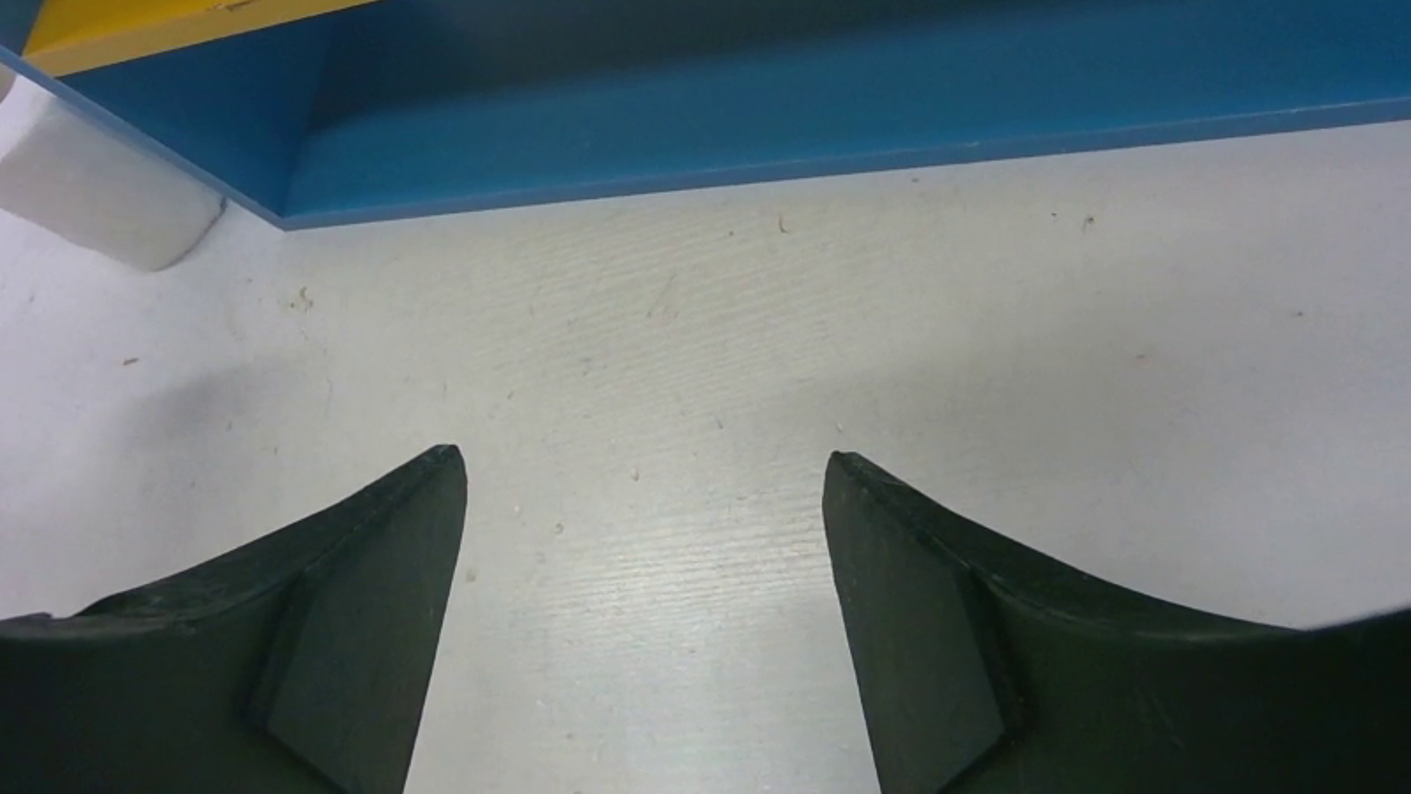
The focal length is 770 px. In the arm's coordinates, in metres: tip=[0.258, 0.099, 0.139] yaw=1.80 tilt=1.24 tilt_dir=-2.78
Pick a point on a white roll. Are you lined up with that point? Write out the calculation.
White roll: pixel (64, 168)
Where the gripper would land if it went straight down: (791, 544)
Error right in the picture ≈ -0.341 m
Error up in the picture ≈ 0.190 m
Picture right, in the arm's axes = (cos(yaw), sin(yaw)) = (cos(1.80), sin(1.80)) = (-0.227, 0.974)
Picture up, in the arm's axes = (-sin(yaw), cos(yaw)) = (-0.974, -0.227)
Move = error right × picture right + error up × picture up = -0.341 × (-0.227, 0.974) + 0.190 × (-0.974, -0.227) = (-0.108, -0.375) m
Goal = tip + move = (0.258, 0.099) + (-0.108, -0.375) = (0.150, -0.276) m
Length of the move = √((-0.108)² + (-0.375)²) = 0.390 m
Lined up (within 0.02 m)? 0.390 ≥ 0.02, so no
